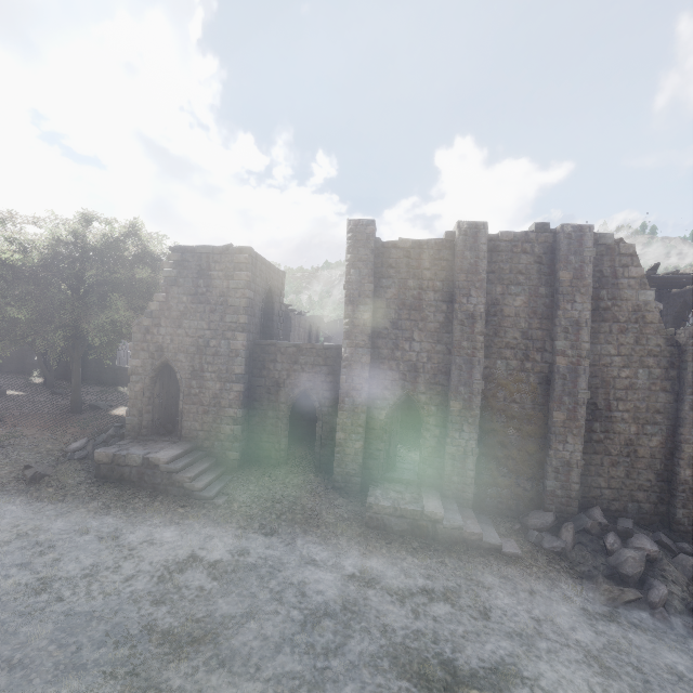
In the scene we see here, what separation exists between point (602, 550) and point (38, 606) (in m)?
18.7

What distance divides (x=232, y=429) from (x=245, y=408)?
1.14 m

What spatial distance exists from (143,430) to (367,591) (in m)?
13.1

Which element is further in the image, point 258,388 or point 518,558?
point 258,388

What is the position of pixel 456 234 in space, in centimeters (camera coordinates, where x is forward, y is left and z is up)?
(1549, -491, 501)

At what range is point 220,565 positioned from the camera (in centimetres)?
1160

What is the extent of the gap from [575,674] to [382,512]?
689 centimetres

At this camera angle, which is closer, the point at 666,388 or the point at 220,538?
the point at 220,538

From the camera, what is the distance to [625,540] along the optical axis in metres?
13.4

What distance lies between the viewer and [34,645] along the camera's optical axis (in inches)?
333

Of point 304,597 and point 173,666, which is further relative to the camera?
point 304,597

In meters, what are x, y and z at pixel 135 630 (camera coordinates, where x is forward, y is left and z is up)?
(9.13, 5.55, -7.49)

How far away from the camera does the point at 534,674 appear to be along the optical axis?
909cm

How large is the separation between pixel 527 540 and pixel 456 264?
11.8 m

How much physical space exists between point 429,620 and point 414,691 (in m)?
2.17

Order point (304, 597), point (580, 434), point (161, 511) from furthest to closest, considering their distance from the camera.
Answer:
point (580, 434), point (161, 511), point (304, 597)

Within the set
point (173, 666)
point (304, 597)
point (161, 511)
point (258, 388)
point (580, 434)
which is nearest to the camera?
point (173, 666)

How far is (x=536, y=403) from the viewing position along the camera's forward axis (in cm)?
1526

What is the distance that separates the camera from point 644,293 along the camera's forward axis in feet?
48.1

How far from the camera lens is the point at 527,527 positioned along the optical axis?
14680 mm

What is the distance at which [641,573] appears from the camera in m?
12.0

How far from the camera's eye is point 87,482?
48.9 ft

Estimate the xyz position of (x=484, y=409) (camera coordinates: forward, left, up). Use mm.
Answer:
(15508, -6179, -2835)
